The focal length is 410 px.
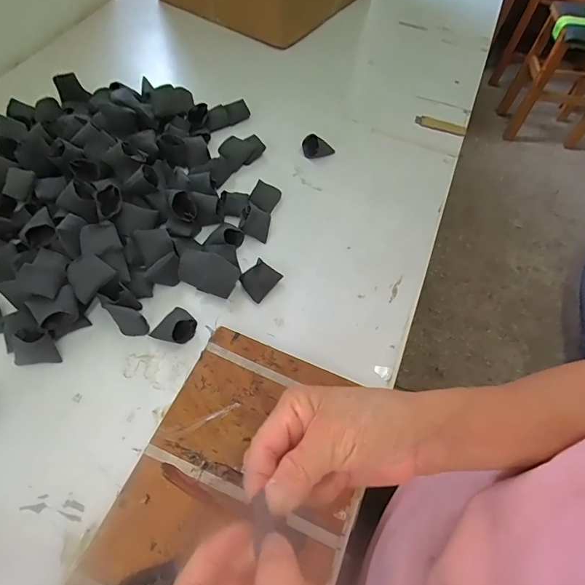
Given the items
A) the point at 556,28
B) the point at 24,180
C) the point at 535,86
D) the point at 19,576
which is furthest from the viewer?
the point at 535,86

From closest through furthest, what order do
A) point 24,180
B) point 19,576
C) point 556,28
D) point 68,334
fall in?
point 19,576 → point 68,334 → point 24,180 → point 556,28

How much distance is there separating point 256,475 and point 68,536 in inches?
8.08

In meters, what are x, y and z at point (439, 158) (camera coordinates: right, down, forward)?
(0.211, -0.191, 0.608)

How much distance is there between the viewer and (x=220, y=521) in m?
0.317

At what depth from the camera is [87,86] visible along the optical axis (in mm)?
849

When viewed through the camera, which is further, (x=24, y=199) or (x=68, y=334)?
(x=24, y=199)

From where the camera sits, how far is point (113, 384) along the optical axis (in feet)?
1.262

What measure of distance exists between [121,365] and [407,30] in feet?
2.582

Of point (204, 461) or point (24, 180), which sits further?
point (24, 180)

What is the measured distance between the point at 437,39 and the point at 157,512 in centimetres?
87.1

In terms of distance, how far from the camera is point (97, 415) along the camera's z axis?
0.368 m

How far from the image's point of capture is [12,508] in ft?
1.053

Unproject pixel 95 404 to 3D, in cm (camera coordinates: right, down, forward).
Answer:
(-18.5, 10.6, 37.3)

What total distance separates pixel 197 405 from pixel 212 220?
22.6 cm

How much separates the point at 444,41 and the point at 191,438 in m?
0.807

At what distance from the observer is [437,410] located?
0.246 m

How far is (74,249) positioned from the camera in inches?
16.46

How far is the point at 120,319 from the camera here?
403 mm

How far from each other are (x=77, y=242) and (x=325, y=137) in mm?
361

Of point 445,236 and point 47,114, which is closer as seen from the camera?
point 47,114

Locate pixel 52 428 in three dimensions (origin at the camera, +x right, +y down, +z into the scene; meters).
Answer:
(-0.219, 0.125, 0.359)

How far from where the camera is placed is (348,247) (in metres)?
0.505
